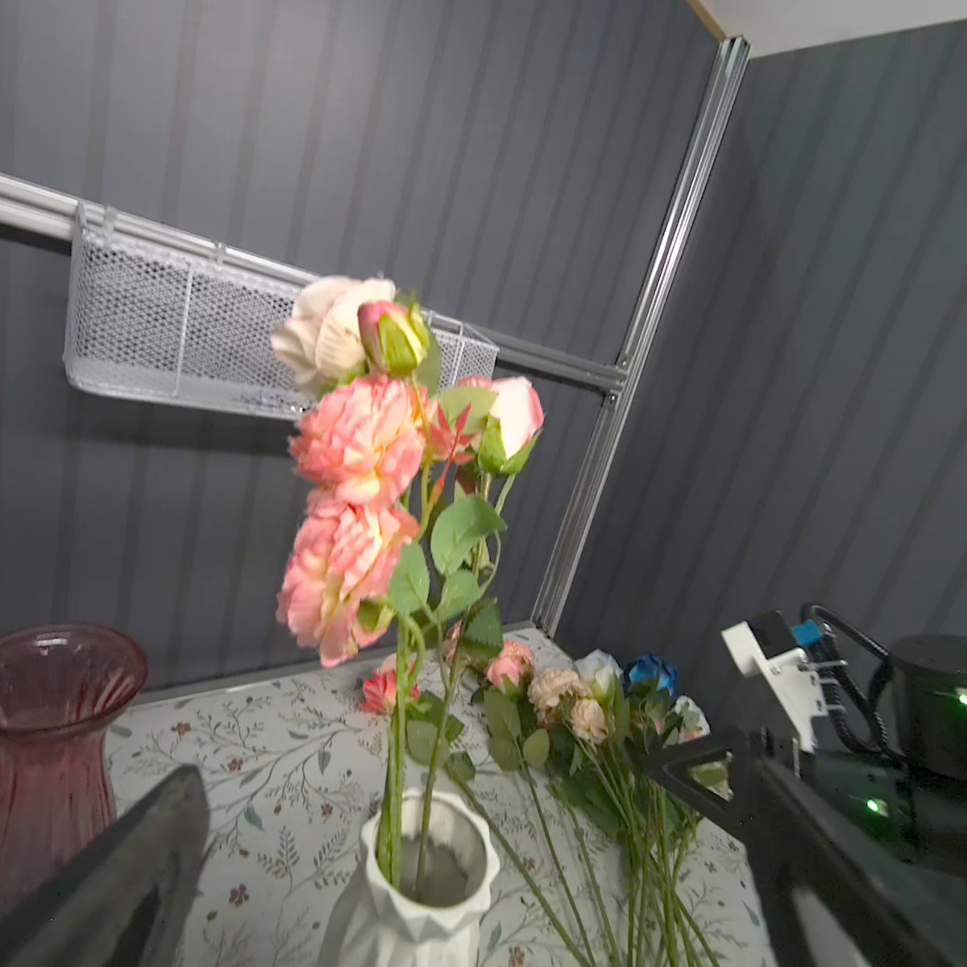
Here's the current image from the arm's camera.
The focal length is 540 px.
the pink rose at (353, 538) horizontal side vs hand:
Left.
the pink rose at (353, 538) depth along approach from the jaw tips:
13.5 centimetres.
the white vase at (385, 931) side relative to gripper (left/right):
Left.
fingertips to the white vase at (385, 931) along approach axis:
7.7 centimetres.
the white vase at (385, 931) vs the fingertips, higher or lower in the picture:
Lower.
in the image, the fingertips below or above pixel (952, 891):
Above.
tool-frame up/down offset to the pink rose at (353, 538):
Down by 3.4 centimetres.
